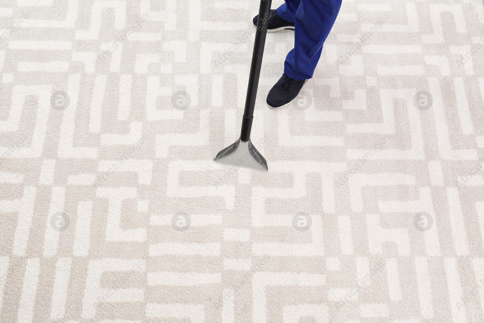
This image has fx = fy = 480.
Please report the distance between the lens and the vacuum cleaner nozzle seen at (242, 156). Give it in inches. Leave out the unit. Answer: 90.8
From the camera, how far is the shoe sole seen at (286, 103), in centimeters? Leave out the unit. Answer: 246.7
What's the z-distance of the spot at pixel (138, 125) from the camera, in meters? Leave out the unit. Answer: 2.410
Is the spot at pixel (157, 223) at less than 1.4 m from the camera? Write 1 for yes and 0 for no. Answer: 0
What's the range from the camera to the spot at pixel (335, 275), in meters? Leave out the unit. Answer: 2.199
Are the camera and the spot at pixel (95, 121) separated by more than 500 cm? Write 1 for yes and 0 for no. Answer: 0
